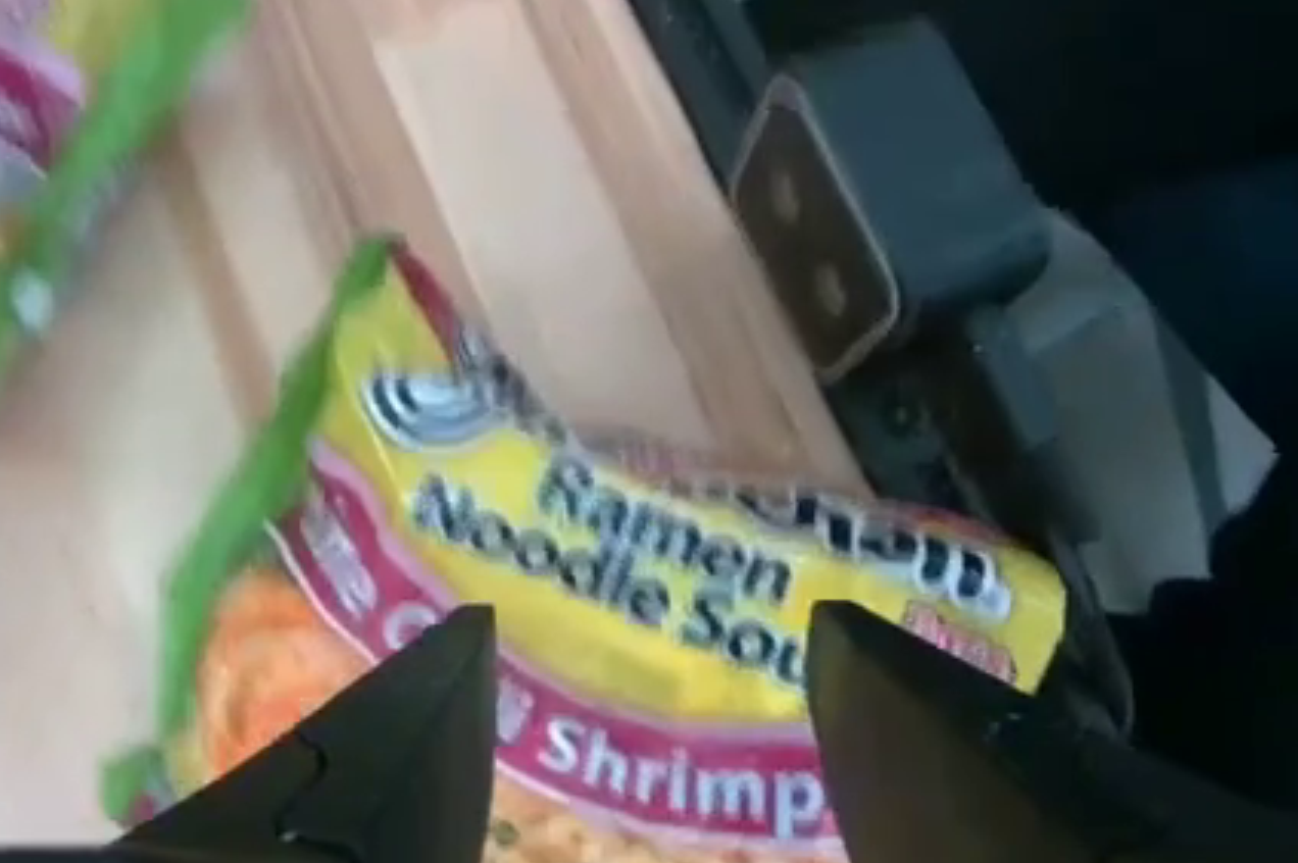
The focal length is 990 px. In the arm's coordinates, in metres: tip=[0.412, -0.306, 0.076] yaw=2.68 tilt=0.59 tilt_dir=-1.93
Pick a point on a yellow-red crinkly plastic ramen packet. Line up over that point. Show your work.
Yellow-red crinkly plastic ramen packet: pixel (632, 650)
Spot straight below the gripper: (664, 663)
Error right in the image ≈ -0.004 m
Error up in the image ≈ 0.002 m
Image right, in the arm's axes = (cos(yaw), sin(yaw)) = (cos(2.68), sin(2.68)) = (-0.895, 0.445)
Image up, in the arm's axes = (-sin(yaw), cos(yaw)) = (-0.445, -0.895)
Move = error right × image right + error up × image up = -0.004 × (-0.895, 0.445) + 0.002 × (-0.445, -0.895) = (0.003, -0.004) m
Target = tip + move = (0.412, -0.306) + (0.003, -0.004) = (0.415, -0.310) m
Distance to move = √(0.003² + (-0.004)²) = 0.005 m
Already lined up (within 0.02 m)? 0.005 < 0.02, so yes
